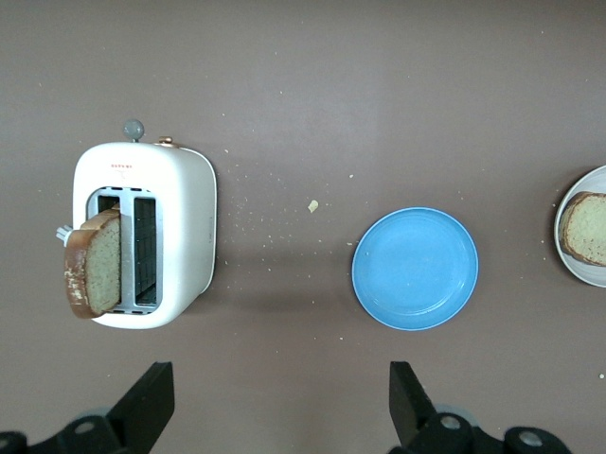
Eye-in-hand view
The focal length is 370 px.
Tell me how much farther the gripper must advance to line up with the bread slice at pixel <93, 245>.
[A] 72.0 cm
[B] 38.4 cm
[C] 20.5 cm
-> C
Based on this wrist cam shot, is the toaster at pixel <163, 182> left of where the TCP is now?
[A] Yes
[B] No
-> A
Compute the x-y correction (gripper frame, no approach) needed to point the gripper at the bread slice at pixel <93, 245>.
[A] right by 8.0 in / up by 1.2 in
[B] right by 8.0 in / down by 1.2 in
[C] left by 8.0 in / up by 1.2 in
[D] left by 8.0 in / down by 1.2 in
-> C
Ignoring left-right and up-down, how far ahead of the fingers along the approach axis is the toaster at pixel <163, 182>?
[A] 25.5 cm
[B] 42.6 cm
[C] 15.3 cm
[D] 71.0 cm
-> A
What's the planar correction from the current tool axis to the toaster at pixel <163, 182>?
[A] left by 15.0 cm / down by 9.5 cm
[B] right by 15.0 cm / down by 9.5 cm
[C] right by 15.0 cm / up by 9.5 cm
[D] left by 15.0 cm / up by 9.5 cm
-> D
